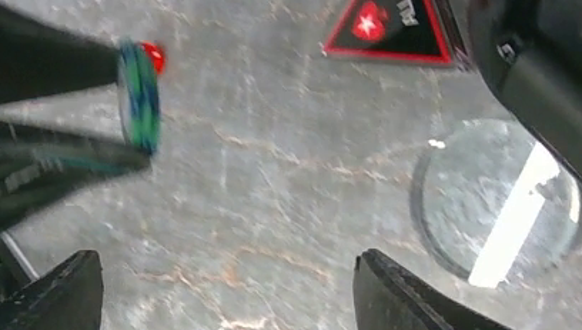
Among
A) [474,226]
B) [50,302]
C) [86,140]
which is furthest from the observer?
[474,226]

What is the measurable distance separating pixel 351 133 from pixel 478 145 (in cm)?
5.8

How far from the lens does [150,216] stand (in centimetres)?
37.2

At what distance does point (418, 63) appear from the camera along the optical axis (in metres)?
0.24

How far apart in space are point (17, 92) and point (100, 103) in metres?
0.17

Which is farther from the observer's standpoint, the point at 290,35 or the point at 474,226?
the point at 290,35

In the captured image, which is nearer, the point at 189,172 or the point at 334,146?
the point at 334,146

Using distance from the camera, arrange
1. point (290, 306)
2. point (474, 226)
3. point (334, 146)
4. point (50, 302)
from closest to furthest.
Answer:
point (50, 302), point (474, 226), point (334, 146), point (290, 306)

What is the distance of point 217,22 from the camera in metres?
0.32

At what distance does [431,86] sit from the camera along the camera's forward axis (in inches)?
9.42

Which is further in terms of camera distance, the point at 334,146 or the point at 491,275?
the point at 334,146

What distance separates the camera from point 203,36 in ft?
1.08

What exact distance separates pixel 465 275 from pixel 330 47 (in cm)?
10.6

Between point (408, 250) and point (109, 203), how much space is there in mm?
230

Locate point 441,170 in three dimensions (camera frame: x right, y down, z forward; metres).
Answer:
(0.055, 0.002, 0.234)

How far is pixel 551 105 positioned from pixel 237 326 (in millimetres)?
198

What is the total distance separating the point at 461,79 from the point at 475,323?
0.15m

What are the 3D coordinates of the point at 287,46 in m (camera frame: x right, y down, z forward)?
(-0.002, -0.054, 0.288)

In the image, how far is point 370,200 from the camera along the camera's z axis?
0.854ft

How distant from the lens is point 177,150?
1.145 feet

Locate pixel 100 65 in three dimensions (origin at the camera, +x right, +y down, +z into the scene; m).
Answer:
(-0.072, -0.038, 0.229)

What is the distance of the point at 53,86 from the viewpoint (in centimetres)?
23.3

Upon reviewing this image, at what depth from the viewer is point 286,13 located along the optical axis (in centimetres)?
28.8
